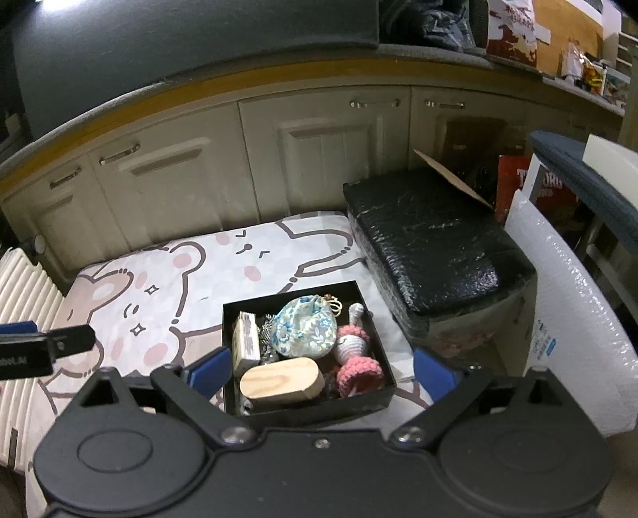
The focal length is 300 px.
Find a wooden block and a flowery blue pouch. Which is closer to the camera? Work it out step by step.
Wooden block: pixel (280, 382), depth ≈ 30.7 cm
Flowery blue pouch: pixel (304, 328), depth ≈ 37.4 cm
Depths: 30.7 < 37.4
Answer: wooden block
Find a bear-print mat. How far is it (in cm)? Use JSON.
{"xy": [168, 286], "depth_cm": 54.2}
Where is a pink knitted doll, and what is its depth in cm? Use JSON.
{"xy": [352, 352], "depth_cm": 37.4}
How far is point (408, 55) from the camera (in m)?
0.431
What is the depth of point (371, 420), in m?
0.352
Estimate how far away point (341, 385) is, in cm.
33.6
